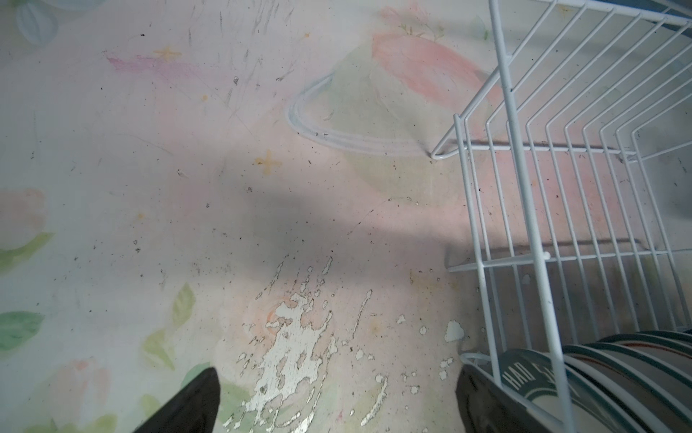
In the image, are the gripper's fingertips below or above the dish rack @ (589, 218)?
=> The gripper's fingertips appear below the dish rack @ (589, 218) in the image.
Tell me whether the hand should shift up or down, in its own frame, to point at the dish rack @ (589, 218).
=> The gripper should go down.
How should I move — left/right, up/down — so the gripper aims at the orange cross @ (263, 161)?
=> Jog 6.6 centimeters left and 4.5 centimeters up.
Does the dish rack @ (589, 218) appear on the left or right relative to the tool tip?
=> right
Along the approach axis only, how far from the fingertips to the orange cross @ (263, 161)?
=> 17.2 centimeters.
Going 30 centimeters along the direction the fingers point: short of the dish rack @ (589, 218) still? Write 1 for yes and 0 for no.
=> 0
